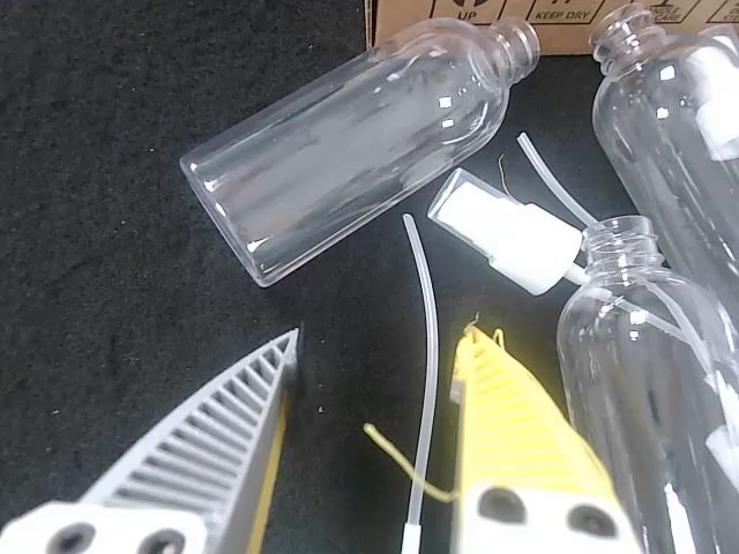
Next, the distance between point (30, 88) and point (178, 44). [centimetres] Roughly is fine. Reply in plain English.
Straight line: 6 centimeters.
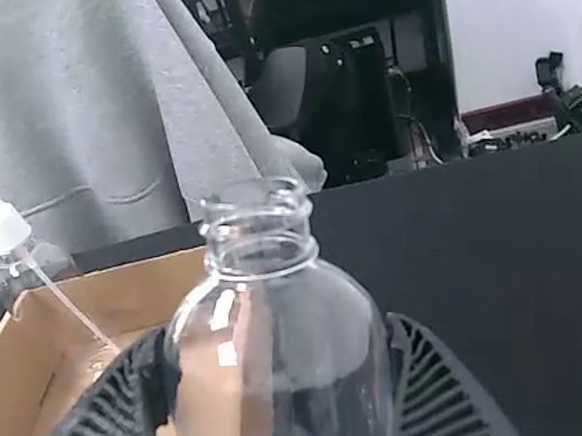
Next, the distance between point (0, 244) and point (48, 347). [centimetres] Roughly is fine. Reply in plain English.
Straight line: 10 centimeters.
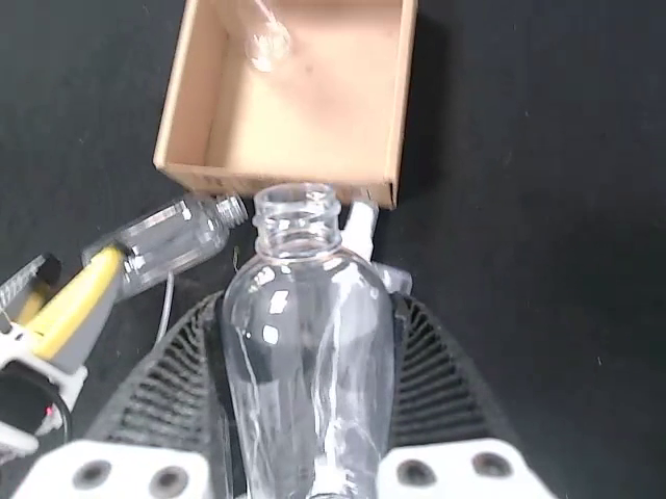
Next, the distance between point (199, 20) and point (300, 312). [centimetres] Roughly is fine. Reply in plain English.
Straight line: 30 centimeters.
